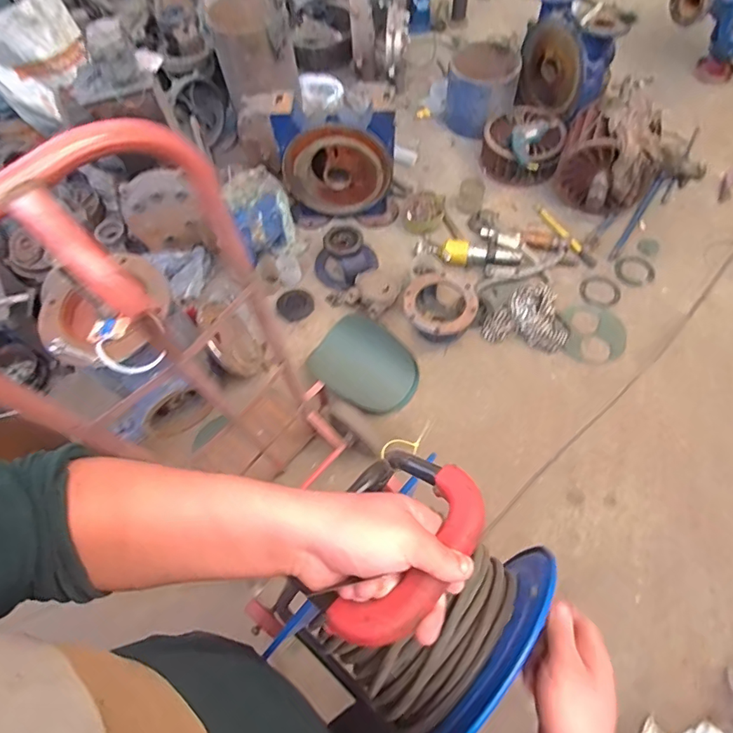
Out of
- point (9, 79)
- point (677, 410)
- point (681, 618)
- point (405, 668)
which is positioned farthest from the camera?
point (9, 79)

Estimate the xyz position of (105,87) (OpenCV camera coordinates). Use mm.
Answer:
(-803, -859, 1506)

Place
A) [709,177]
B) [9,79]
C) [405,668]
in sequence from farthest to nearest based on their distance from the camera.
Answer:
[709,177] → [9,79] → [405,668]

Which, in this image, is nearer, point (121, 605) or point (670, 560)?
point (121, 605)

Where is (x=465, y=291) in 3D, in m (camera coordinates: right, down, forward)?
(0.340, -0.257, 1.683)

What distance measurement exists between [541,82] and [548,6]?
0.265 metres

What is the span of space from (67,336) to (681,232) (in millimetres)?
2173

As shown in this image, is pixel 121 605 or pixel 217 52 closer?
pixel 121 605

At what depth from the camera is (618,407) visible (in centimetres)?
158.7

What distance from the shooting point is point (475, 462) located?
1.558 metres

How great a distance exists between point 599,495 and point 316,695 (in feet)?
3.205

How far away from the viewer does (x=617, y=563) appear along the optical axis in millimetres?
1383

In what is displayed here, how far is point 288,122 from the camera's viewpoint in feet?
5.631

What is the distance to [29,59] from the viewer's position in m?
1.785

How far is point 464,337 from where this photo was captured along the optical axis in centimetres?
175.3

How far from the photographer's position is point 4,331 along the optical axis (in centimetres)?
159.0

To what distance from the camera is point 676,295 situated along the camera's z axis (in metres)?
1.780

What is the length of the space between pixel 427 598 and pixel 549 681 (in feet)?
0.586

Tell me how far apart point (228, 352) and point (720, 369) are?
1.624 metres

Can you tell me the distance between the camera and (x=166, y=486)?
1.212 feet

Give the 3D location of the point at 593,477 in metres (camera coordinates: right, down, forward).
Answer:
(0.715, 0.351, 1.541)

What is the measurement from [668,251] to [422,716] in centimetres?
194.7

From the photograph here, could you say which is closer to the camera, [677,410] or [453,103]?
[677,410]
